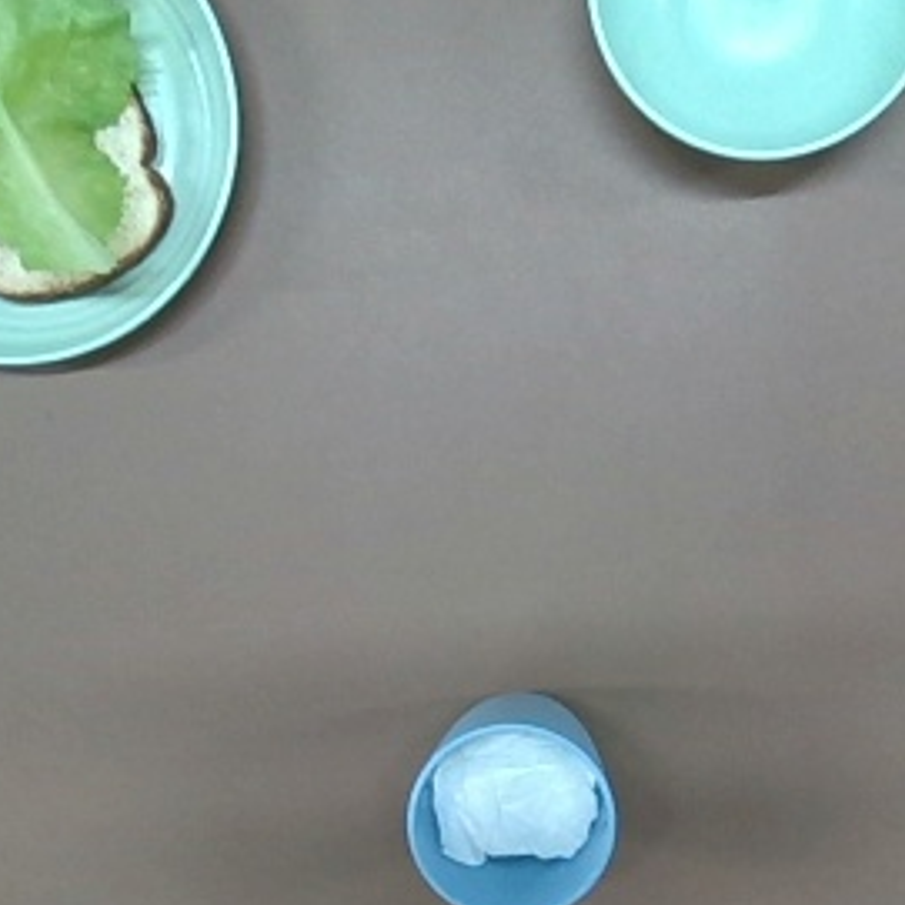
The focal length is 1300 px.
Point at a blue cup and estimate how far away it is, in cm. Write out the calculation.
Position in the image: (505, 889)
Edge pixels: (437, 891), (590, 738)
Apparent size = √((590 - 437)² + (891 - 738)²) = 216 px
True size ≈ 8.5 cm
Distance from the camera = focal length × true size / apparent size = 1300 × 8.5 / 216 = 51.2 cm
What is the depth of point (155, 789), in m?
0.598
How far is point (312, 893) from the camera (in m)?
0.605
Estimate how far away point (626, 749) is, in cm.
59.2
